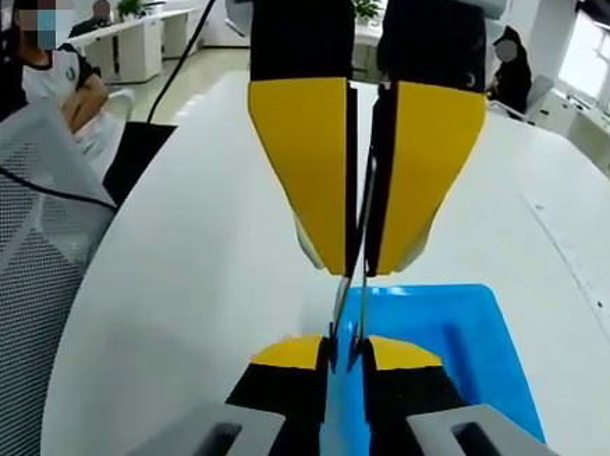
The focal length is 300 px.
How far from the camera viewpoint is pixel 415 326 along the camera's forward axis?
0.722ft

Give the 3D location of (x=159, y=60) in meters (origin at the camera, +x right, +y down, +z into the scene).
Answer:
(-1.833, -1.921, 2.807)

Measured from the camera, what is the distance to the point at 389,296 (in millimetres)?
189

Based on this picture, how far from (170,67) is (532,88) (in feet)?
12.98

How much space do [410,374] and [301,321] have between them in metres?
0.16

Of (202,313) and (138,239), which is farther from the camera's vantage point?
(138,239)

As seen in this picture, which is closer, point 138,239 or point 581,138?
point 138,239

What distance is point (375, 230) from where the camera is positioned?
0.226 ft

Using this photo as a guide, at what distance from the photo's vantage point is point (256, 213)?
1.020ft

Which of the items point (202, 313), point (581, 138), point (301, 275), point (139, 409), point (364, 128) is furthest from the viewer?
point (581, 138)

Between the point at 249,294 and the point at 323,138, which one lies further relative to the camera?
the point at 249,294

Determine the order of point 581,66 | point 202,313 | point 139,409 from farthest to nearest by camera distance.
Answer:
point 581,66
point 202,313
point 139,409

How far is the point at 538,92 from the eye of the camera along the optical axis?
4.889 ft

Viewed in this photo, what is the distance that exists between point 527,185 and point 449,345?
1.293 ft

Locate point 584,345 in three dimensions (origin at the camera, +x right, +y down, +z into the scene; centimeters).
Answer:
(29.7, 14.3, 19.4)

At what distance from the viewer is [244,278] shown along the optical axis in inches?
9.87

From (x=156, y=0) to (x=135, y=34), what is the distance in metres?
1.64

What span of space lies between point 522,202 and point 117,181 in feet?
2.94

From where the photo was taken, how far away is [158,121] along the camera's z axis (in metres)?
2.01

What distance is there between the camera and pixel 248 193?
332mm

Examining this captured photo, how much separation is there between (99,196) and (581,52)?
220.13 inches

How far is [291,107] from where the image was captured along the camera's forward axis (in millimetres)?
57

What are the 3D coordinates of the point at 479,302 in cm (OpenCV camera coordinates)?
(13.3, 6.1, 19.5)
